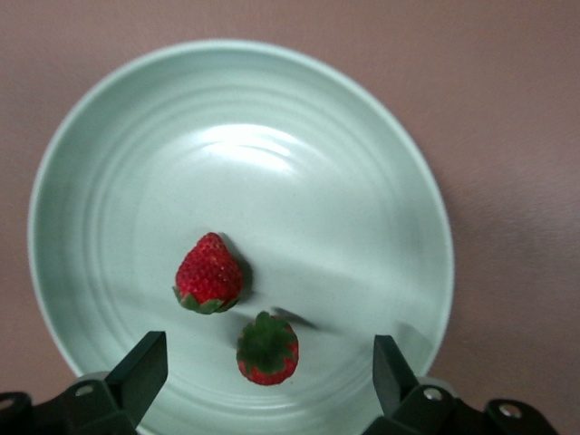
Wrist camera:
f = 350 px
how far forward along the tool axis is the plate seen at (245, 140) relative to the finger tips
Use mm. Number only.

13

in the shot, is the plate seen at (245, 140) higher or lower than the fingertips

higher

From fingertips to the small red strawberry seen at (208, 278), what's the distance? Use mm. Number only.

46

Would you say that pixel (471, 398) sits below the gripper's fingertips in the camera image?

yes

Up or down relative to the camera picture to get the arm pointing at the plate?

up

